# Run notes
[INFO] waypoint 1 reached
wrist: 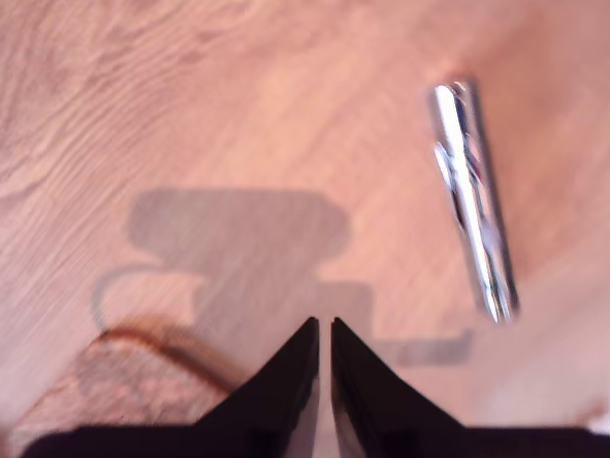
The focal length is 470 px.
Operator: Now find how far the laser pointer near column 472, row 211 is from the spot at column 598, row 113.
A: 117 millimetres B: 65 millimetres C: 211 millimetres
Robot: B
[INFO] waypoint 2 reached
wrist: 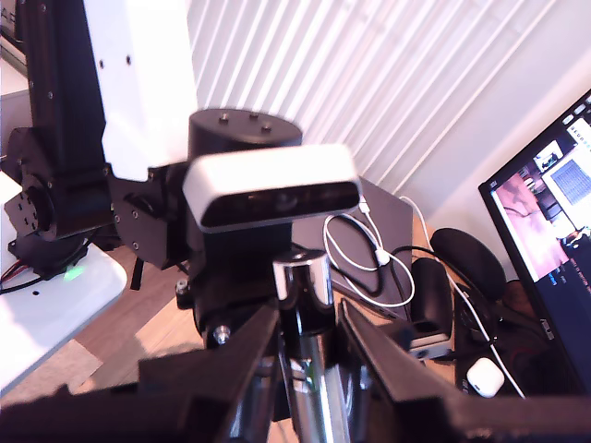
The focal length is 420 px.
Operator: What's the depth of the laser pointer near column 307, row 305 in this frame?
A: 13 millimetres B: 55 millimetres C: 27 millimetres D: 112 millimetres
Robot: D
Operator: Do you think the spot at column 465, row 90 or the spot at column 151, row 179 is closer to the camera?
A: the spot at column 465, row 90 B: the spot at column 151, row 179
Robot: B
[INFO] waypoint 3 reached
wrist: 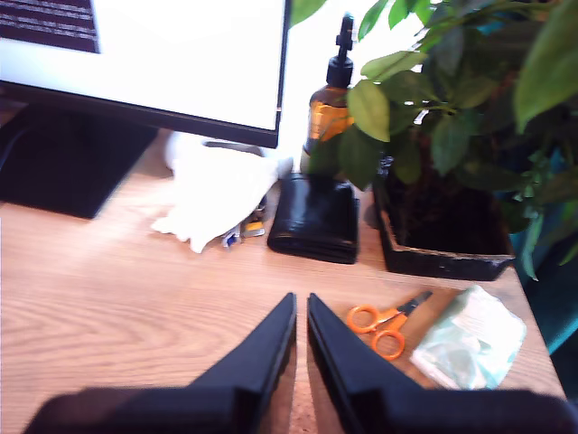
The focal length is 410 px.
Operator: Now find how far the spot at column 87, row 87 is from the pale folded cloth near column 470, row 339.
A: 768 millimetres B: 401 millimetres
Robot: B
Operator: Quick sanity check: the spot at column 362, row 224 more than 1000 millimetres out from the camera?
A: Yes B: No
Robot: B
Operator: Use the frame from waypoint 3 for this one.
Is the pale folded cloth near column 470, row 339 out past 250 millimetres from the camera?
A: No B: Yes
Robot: B
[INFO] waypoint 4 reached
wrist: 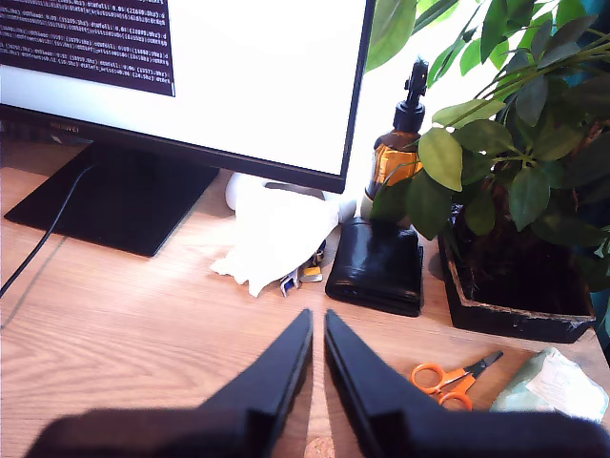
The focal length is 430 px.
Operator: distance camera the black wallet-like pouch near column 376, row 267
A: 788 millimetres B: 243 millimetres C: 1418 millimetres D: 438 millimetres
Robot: D
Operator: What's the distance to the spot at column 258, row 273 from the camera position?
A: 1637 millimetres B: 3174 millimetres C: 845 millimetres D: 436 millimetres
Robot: D
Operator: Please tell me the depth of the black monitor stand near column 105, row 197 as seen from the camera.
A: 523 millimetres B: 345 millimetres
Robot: A
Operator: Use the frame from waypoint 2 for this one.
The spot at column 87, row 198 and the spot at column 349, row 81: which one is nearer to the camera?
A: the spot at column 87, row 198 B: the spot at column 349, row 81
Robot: A
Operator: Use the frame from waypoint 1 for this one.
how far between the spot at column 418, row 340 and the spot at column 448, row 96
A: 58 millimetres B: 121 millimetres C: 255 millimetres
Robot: B
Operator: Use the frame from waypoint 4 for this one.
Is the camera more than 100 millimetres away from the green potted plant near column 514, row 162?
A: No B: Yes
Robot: B
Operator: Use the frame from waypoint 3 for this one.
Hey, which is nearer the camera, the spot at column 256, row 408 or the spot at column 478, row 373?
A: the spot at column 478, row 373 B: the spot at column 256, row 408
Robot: B
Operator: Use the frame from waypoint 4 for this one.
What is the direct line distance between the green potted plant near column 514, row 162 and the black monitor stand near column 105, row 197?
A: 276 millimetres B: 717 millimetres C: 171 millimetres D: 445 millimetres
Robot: D
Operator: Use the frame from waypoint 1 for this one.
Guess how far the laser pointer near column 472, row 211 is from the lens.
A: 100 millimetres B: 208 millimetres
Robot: B
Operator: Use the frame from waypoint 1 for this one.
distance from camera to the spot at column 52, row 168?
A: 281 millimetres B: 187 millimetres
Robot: B
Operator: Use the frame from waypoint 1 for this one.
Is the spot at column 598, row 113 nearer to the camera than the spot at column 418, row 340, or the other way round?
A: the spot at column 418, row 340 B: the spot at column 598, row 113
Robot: B
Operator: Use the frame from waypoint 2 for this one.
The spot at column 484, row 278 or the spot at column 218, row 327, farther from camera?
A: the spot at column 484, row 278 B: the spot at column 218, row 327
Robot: A
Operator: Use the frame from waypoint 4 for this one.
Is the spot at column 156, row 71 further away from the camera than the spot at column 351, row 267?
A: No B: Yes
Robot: A
